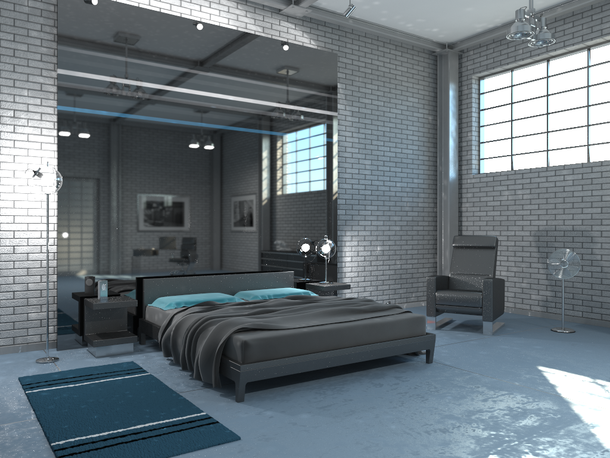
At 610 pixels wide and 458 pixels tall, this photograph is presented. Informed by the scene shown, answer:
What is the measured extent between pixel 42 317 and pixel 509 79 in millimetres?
6808

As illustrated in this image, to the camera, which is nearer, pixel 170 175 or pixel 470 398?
pixel 470 398

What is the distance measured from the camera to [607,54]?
655 centimetres

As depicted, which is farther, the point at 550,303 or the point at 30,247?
the point at 550,303

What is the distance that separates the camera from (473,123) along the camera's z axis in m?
8.02

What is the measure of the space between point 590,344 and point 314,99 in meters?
4.22

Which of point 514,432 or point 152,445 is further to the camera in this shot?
point 514,432

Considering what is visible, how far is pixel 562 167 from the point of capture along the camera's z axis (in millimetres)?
6830

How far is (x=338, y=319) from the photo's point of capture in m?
4.36

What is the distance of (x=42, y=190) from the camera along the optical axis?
4.64 meters

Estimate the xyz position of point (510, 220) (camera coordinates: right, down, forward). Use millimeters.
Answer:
(2897, -122, 7456)

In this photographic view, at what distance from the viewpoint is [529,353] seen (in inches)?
197

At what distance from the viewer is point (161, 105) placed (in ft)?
18.6

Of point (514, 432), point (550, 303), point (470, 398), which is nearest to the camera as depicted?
point (514, 432)

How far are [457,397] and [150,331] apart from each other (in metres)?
2.94

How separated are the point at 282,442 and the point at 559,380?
242 cm

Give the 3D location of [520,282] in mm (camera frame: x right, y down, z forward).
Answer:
(2986, 747, 7325)

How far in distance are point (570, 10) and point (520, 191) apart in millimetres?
2341

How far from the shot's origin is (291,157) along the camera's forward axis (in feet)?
21.6

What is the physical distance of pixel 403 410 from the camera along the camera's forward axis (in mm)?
3431

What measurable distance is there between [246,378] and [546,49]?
6012 mm

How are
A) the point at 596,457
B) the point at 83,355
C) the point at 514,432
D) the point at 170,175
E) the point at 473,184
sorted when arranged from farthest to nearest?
the point at 473,184, the point at 170,175, the point at 83,355, the point at 514,432, the point at 596,457

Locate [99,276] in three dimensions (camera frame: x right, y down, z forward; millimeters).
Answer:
(-2066, 475, 5303)
